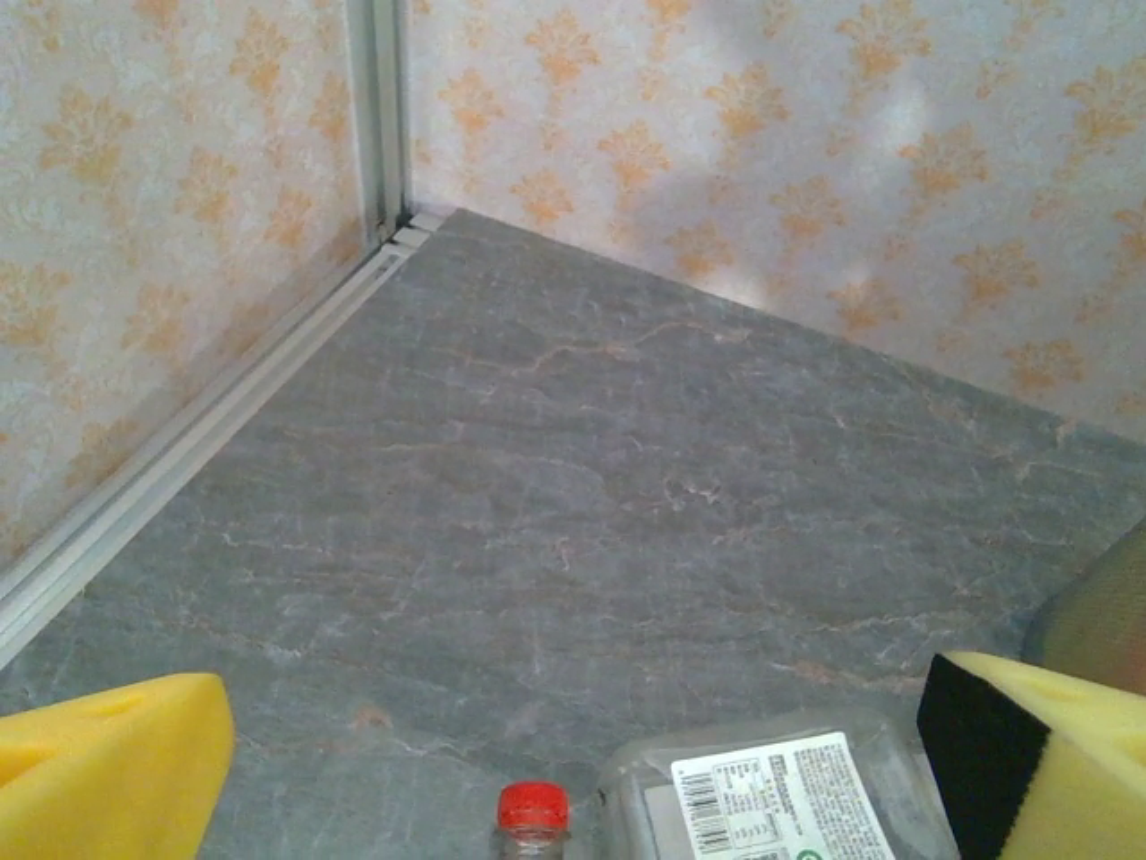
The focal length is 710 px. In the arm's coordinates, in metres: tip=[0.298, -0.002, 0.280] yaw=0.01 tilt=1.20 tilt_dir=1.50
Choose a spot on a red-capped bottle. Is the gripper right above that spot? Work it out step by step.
Red-capped bottle: at (532, 816)
Going straight down, the gripper lands: below the picture
Offset right in the picture ≈ 0.021 m
Offset up in the picture ≈ 0.040 m
Picture right, in the arm's axes = (cos(yaw), sin(yaw)) = (cos(0.01), sin(0.01)) = (1.000, 0.010)
Picture up, in the arm's axes = (-sin(yaw), cos(yaw)) = (-0.010, 1.000)
Move = offset right × picture right + offset up × picture up = 0.021 × (1.000, 0.010) + 0.040 × (-0.010, 1.000) = (0.021, 0.040) m
Target = tip + move = (0.298, -0.002) + (0.021, 0.040) = (0.319, 0.038) m
Distance to move = √(0.021² + 0.040²) = 0.045 m
Lined up (within 0.02 m)? 0.045 ≥ 0.02, so no
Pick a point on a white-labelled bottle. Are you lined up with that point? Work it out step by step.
White-labelled bottle: at (788, 796)
Going straight down, the gripper lands: below the picture
Offset right in the picture ≈ 0.129 m
Offset up in the picture ≈ 0.049 m
Picture right, in the arm's axes = (cos(yaw), sin(yaw)) = (cos(0.01), sin(0.01)) = (1.000, 0.010)
Picture up, in the arm's axes = (-sin(yaw), cos(yaw)) = (-0.010, 1.000)
Move = offset right × picture right + offset up × picture up = 0.129 × (1.000, 0.010) + 0.049 × (-0.010, 1.000) = (0.129, 0.050) m
Target = tip + move = (0.298, -0.002) + (0.129, 0.050) = (0.427, 0.048) m
Distance to move = √(0.129² + 0.050²) = 0.138 m
Lined up (within 0.02 m)? 0.138 ≥ 0.02, so no
